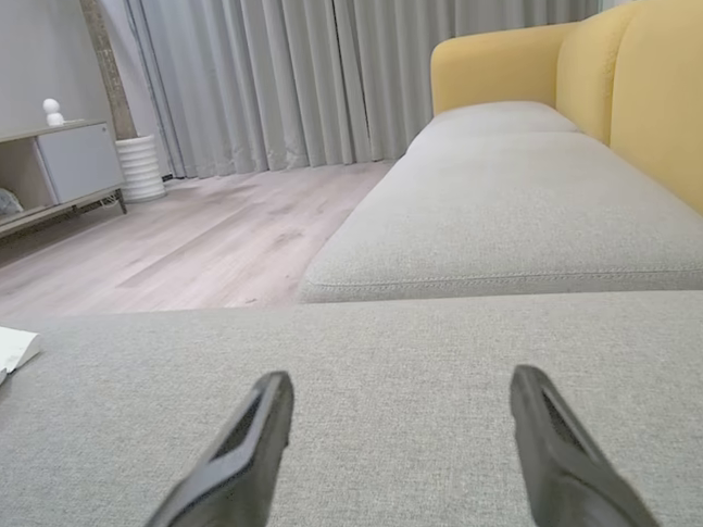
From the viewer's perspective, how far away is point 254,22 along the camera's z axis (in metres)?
3.77

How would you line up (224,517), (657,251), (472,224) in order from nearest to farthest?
(224,517) < (657,251) < (472,224)

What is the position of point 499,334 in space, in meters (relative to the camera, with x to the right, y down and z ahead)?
(0.104, 0.049, 0.370)

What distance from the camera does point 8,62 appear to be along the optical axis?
2.94 m

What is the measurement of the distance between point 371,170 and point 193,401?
323.2cm

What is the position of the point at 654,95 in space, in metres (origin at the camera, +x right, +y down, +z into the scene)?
(0.607, -0.337, 1.083)

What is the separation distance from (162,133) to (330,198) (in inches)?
74.04

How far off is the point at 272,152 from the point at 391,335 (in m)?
3.75

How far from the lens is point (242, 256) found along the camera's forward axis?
2055 millimetres

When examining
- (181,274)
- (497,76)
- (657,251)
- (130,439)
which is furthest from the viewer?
(497,76)

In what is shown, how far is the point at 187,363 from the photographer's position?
39.7 centimetres

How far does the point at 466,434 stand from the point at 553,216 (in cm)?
50.1

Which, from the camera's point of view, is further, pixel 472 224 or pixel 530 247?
pixel 472 224

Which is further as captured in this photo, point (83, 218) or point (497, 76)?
point (83, 218)

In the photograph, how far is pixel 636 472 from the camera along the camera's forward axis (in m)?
0.22

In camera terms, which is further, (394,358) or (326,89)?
(326,89)

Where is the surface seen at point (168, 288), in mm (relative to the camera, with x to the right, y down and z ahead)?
(-598, 87, 1821)

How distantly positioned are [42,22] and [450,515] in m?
3.67

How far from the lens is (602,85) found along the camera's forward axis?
60.94 inches

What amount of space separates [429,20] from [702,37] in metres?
2.92

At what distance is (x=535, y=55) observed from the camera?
2.61 metres

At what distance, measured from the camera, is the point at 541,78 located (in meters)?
2.63

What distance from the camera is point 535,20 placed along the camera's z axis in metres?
3.40
